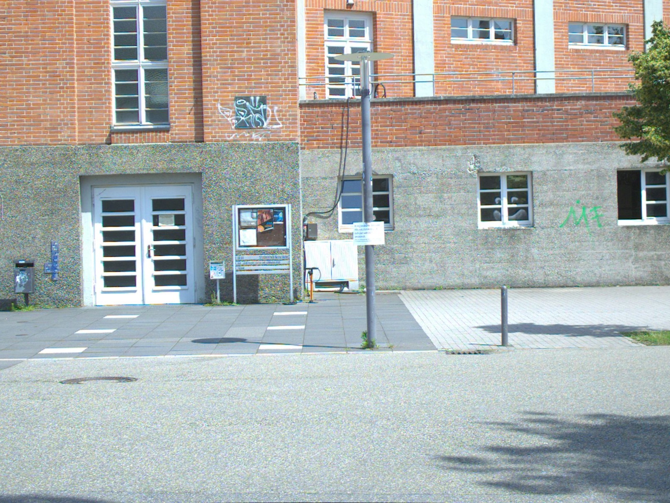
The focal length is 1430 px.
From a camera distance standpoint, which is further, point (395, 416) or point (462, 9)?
point (462, 9)

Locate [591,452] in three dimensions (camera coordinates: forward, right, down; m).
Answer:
(9.43, 1.68, 1.31)

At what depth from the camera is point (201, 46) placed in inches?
1084

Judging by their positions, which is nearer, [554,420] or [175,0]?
[554,420]

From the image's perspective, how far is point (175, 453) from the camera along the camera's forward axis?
940 centimetres

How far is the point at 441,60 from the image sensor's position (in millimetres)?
32613

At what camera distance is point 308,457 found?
9.34 metres

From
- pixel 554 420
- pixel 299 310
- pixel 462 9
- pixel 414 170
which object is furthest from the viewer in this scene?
pixel 462 9

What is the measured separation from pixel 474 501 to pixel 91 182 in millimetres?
20590

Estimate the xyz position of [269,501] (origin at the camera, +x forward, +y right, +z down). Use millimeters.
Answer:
(7789, -359, 1345)

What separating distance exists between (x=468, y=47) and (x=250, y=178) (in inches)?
318

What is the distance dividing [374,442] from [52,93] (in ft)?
62.0

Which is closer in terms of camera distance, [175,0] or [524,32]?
[175,0]

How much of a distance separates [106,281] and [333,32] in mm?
7956

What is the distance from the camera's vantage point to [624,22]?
3501 centimetres

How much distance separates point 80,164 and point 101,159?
0.42m

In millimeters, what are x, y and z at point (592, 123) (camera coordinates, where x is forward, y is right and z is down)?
(30321, 5437, -2688)

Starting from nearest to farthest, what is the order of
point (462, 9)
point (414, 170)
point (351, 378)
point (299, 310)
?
point (351, 378) < point (299, 310) < point (414, 170) < point (462, 9)

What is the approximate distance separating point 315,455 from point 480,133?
2152 centimetres

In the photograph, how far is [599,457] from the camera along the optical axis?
939 centimetres

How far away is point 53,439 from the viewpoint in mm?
10168

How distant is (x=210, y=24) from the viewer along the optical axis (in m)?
27.5

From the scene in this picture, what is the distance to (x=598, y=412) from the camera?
11.3 m
